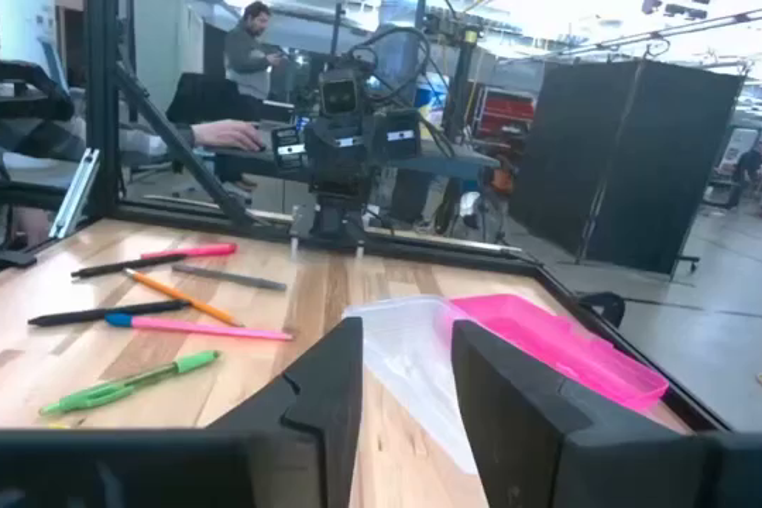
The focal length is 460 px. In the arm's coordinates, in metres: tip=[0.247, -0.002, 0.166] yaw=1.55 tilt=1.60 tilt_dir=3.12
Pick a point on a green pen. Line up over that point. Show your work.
Green pen: at (115, 390)
Spot straight below the gripper: below the picture
Gap right in the picture ≈ -0.165 m
Gap up in the picture ≈ 0.200 m
Picture right, in the arm's axes = (cos(yaw), sin(yaw)) = (cos(1.55), sin(1.55)) = (0.021, 1.000)
Picture up, in the arm's axes = (-sin(yaw), cos(yaw)) = (-1.000, 0.021)
Move = gap right × picture right + gap up × picture up = -0.165 × (0.021, 1.000) + 0.200 × (-1.000, 0.021) = (-0.203, -0.161) m
Goal = tip + move = (0.247, -0.002) + (-0.203, -0.161) = (0.044, -0.163) m
Length of the move = √((-0.203)² + (-0.161)²) = 0.259 m
Already lined up (within 0.02 m)? 0.259 ≥ 0.02, so no
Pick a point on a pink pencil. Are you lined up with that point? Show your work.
Pink pencil: at (120, 319)
Spot straight below the gripper: below the picture
Gap right in the picture ≈ -0.210 m
Gap up in the picture ≈ 0.300 m
Picture right, in the arm's axes = (cos(yaw), sin(yaw)) = (cos(1.55), sin(1.55)) = (0.021, 1.000)
Picture up, in the arm's axes = (-sin(yaw), cos(yaw)) = (-1.000, 0.021)
Move = gap right × picture right + gap up × picture up = -0.210 × (0.021, 1.000) + 0.300 × (-1.000, 0.021) = (-0.304, -0.204) m
Goal = tip + move = (0.247, -0.002) + (-0.304, -0.204) = (-0.057, -0.206) m
Length of the move = √((-0.304)² + (-0.204)²) = 0.366 m
Lined up (within 0.02 m)? 0.366 ≥ 0.02, so no
